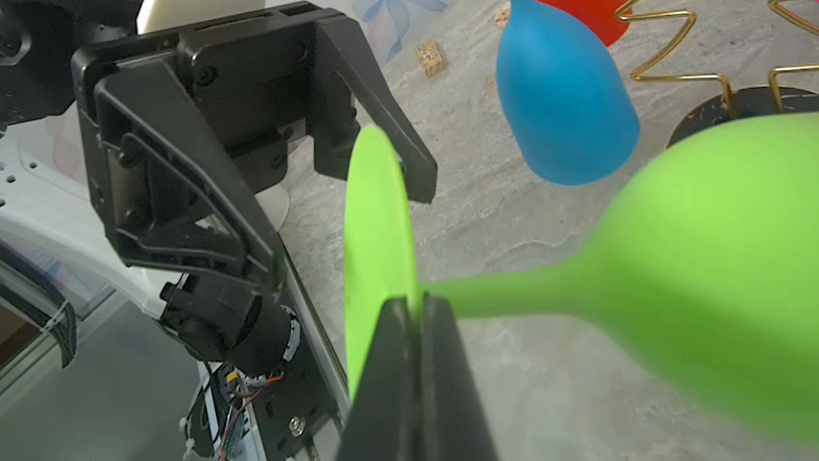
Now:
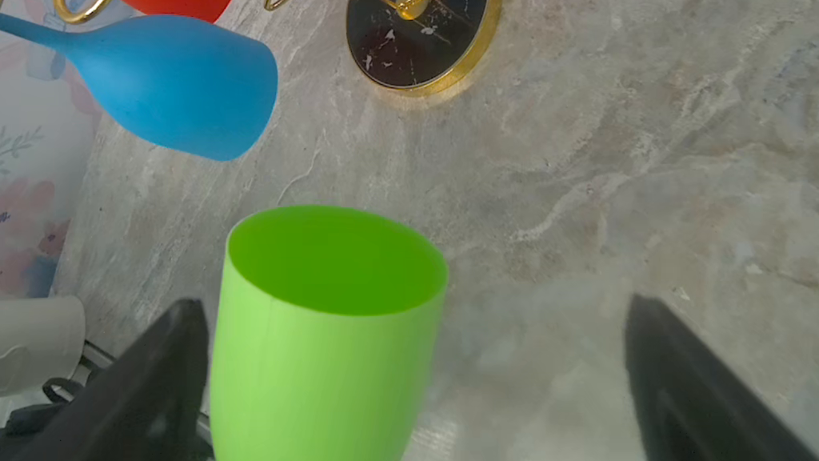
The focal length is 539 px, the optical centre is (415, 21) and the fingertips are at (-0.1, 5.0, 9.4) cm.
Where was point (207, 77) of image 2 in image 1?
[596, 106]
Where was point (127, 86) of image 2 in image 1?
[539, 64]
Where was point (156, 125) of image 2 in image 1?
[528, 111]
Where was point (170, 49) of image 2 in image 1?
[585, 60]
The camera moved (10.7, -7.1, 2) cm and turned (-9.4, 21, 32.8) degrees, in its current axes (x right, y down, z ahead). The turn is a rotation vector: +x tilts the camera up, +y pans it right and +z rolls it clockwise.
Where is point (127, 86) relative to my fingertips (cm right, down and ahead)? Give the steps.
Same point in image 1: (539, 64)
Lens distortion: small
Corrected for the turn = (539, 64) rotated by (9.4, -21, -32.8) degrees = (328, -39)
Shift in x = 328 - 127 = 201 px
Pixels from centre = 328 - 415 = -87 px
Depth = (focal length * move right - pixels from centre * move ahead) / shift = (539 * 10.7 - (-87) * 2) / 201 = (5767.3 - (-174)) / 201 = 5941.3 / 201 = 29.6 cm
Right of the camera ~ -15.8 cm
Down from the camera ~ 3.4 cm
Offset = (right, down, depth) - fingertips = (-15.8, 3.4, 29.6) - (-0.1, 5.0, 9.4) = (-15.7, -1.6, 20.2) cm
Between the fingers? no
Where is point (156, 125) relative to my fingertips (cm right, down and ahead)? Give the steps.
Same point in image 1: (528, 111)
Lens distortion: small
Corrected for the turn = (528, 111) rotated by (9.4, -21, -32.8) degrees = (343, 6)
Shift in x = 343 - 156 = 187 px
Pixels from centre = 343 - 415 = -72 px
Depth = (focal length * move right - pixels from centre * move ahead) / shift = (539 * 10.7 - (-72) * 2) / 187 = (5767.3 - (-144)) / 187 = 5911.3 / 187 = 31.6 cm
Right of the camera ~ -15.1 cm
Down from the camera ~ 5.7 cm
Offset = (right, down, depth) - fingertips = (-15.1, 5.7, 31.6) - (-0.1, 5.0, 9.4) = (-15.0, 0.7, 22.2) cm
Between the fingers? no
